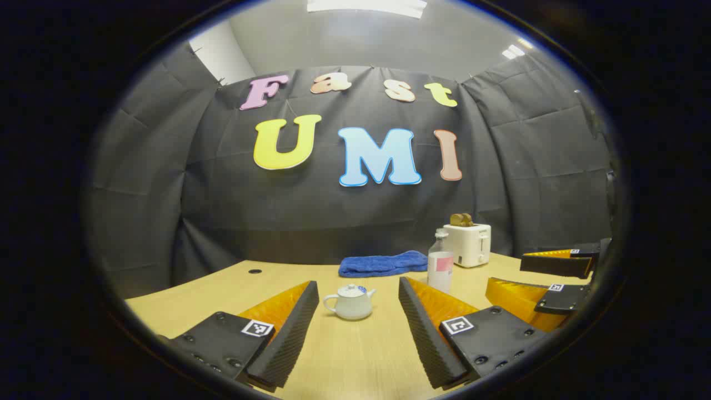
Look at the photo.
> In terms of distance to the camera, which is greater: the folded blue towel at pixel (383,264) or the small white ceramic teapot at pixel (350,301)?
folded blue towel
